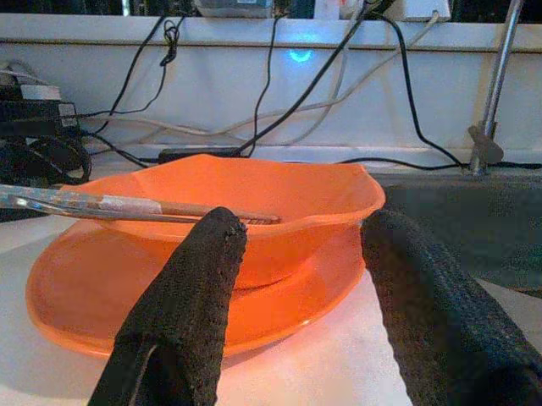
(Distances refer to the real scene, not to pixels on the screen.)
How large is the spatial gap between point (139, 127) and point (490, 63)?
58.7 centimetres

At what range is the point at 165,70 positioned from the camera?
555 millimetres

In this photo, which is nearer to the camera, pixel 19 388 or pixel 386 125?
pixel 19 388

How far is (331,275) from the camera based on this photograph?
209 mm

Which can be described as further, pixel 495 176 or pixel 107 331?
pixel 495 176

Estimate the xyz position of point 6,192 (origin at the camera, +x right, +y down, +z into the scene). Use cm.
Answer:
(-10.8, -0.4, 13.8)

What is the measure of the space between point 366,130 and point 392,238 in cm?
53.6

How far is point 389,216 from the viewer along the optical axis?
0.096 meters

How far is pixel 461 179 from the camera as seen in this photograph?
54.5cm

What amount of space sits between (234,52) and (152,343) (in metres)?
0.560

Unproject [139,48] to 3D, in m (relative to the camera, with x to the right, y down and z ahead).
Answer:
(-0.216, -0.245, 0.545)

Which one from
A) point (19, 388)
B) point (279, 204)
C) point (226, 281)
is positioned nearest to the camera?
point (226, 281)

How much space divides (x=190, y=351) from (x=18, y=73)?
654mm

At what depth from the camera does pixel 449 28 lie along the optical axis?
1.730 ft

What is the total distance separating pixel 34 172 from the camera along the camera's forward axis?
1.436 ft

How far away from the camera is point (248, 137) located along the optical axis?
1.895ft

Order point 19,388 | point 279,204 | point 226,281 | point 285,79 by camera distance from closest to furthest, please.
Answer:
1. point 226,281
2. point 19,388
3. point 279,204
4. point 285,79

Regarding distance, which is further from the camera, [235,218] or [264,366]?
[264,366]

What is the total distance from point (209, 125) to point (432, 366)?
1.831 feet

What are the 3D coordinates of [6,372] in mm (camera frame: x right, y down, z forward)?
(-119, 75, 152)

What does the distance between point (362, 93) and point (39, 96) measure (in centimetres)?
48.9

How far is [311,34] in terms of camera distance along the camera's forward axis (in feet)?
1.733

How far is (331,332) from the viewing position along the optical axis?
180 mm
